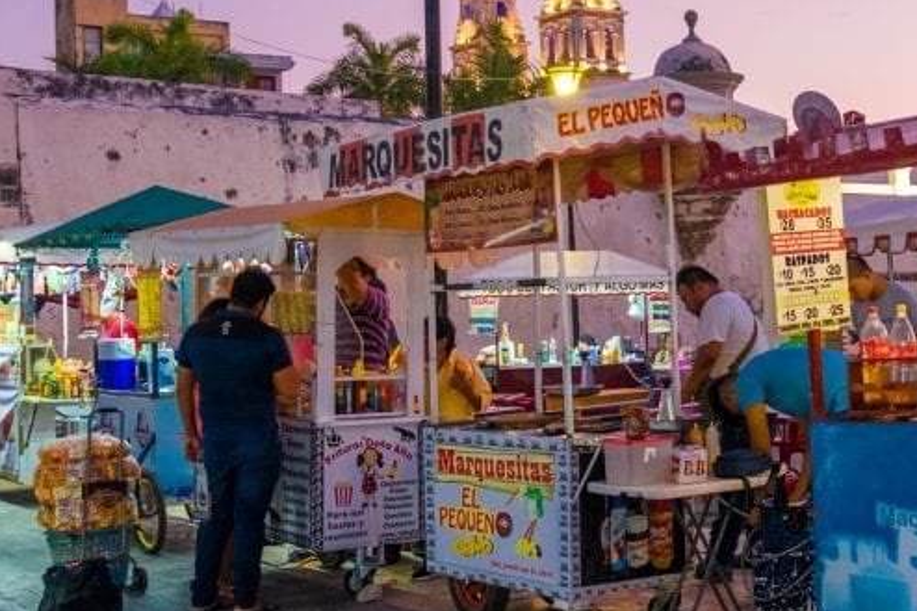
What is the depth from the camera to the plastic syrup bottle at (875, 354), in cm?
546.9
